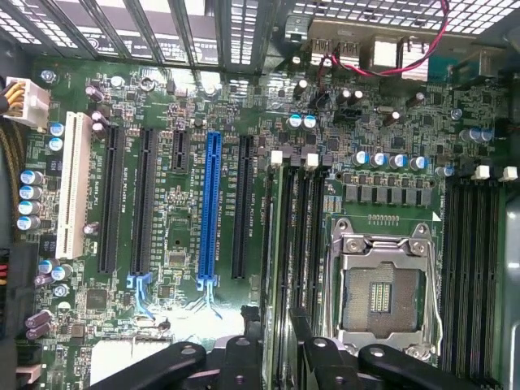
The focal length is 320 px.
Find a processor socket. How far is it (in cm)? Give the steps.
Position in the image: (382, 289)
Edge pixels: (340, 291), (434, 286)
Size in pixels = sqrt((434 - 340)^2 + (291 - 286)^2) = 94 px
Real size ≈ 6.6 cm
Distance = focal length * real size / size in pixels = 320 * 6.6 / 94 = 22.5 cm
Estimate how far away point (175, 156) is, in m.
0.20
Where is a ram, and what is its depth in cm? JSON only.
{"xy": [276, 244], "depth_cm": 20.7}
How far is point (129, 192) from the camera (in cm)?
20.0
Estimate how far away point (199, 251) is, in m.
0.20
